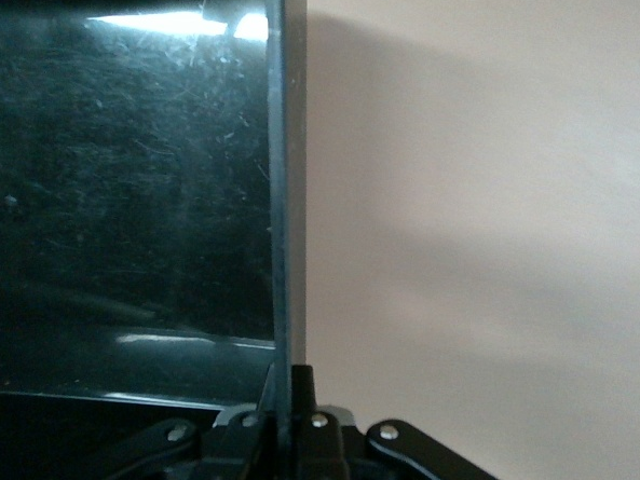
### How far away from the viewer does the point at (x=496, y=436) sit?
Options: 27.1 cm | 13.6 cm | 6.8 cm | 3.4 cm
27.1 cm

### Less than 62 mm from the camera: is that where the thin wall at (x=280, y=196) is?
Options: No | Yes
No

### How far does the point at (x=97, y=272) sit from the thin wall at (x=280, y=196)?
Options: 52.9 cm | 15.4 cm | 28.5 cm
15.4 cm

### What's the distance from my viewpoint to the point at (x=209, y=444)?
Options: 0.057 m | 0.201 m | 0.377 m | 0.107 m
0.107 m

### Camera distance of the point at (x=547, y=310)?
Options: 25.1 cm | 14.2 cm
25.1 cm

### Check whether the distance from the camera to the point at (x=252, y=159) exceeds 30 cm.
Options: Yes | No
No

